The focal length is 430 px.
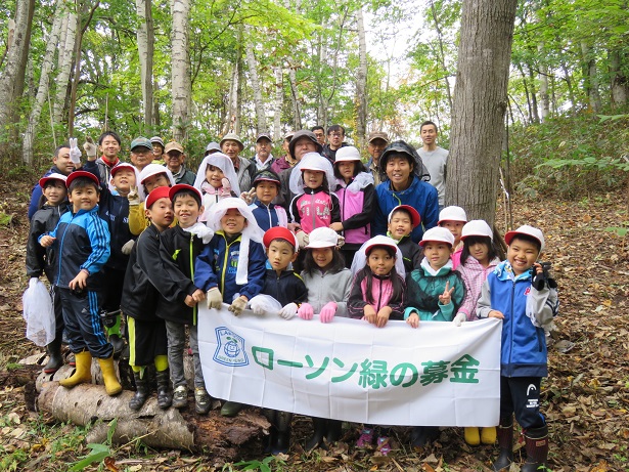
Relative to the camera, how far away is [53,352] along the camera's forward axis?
5379 millimetres

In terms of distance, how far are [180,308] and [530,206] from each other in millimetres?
10859

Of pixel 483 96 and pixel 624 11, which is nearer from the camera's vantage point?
pixel 483 96

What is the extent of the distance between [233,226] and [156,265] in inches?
32.8

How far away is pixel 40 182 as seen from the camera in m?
5.00

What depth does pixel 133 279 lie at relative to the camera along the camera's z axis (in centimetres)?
439

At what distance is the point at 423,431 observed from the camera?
4188 millimetres

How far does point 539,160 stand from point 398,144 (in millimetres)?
9762

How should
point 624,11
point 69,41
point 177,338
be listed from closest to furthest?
point 177,338 → point 624,11 → point 69,41

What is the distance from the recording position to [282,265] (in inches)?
168

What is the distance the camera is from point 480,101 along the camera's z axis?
15.6ft

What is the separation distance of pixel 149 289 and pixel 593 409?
4816 millimetres

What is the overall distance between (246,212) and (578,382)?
4.27 metres

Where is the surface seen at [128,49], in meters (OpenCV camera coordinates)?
(-6.47, -6.47, 14.88)

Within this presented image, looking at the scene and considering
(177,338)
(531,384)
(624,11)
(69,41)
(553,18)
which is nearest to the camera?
(531,384)

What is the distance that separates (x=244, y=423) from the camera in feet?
13.4

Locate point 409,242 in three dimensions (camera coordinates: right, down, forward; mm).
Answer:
(998, 64, 4492)

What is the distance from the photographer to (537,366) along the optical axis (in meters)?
3.54

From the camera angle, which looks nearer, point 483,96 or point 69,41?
point 483,96

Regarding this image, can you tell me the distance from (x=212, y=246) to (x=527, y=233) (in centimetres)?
293

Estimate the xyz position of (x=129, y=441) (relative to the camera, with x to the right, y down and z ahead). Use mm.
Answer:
(-1828, 2030, 4227)

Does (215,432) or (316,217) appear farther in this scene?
(316,217)

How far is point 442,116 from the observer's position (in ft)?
90.0
